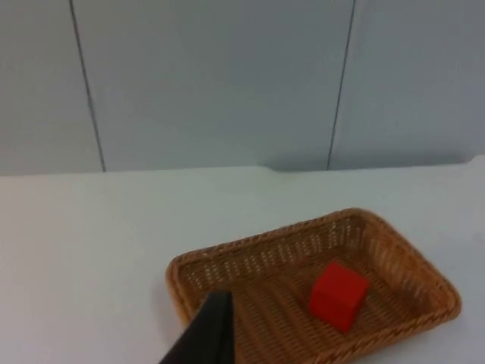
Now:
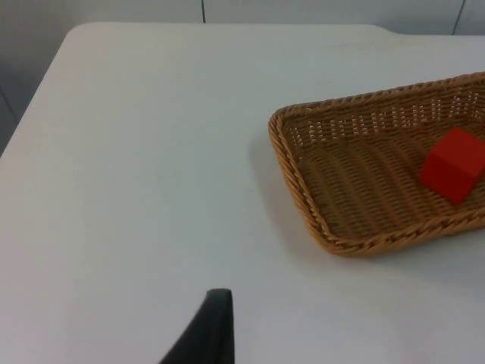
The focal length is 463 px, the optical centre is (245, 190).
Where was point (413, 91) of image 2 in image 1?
[294, 230]
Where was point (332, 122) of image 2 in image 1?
[226, 264]
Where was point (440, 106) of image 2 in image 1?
[319, 240]
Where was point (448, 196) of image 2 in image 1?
[335, 326]
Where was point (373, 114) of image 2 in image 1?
[262, 253]
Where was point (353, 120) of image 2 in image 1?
[245, 261]
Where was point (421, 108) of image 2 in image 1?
[303, 243]
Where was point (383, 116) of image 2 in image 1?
[271, 254]
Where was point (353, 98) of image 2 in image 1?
[242, 241]
